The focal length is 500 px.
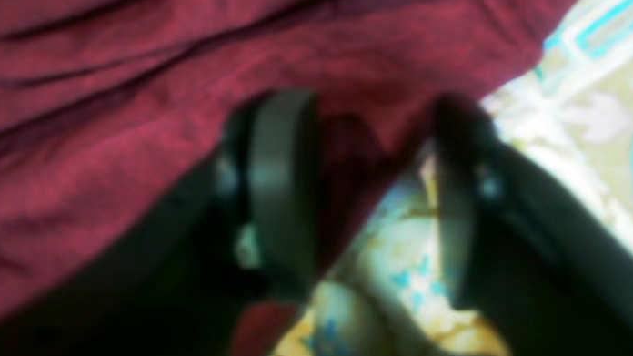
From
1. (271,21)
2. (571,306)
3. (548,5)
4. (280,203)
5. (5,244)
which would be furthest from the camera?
(5,244)

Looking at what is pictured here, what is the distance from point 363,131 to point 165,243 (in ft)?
0.165

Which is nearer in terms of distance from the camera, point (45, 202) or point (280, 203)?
point (280, 203)

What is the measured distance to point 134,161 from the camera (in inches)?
5.27

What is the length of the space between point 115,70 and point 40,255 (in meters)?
0.056

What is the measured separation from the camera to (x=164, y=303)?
70mm

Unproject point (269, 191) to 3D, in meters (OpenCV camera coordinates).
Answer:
(-0.007, 0.002, 0.084)

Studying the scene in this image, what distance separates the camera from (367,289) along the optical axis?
11.8cm

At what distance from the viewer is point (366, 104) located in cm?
11.0

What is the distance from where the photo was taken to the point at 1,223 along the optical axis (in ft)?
0.485

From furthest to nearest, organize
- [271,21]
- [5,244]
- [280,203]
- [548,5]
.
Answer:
[5,244] > [271,21] > [548,5] > [280,203]

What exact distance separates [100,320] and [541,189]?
6.5cm

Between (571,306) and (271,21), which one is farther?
(271,21)

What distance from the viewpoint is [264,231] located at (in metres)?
0.087

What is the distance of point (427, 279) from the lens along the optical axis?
113 mm

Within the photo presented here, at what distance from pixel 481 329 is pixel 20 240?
126 mm

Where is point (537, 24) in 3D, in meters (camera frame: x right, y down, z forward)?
(0.049, -0.034, 0.105)

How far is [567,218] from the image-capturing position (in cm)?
7.1

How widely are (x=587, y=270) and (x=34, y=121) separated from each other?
5.84 inches

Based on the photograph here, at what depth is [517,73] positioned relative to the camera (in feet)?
0.348

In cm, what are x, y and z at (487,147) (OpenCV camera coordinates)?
(2.9, -0.5, 8.3)

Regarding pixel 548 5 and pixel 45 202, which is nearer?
pixel 548 5
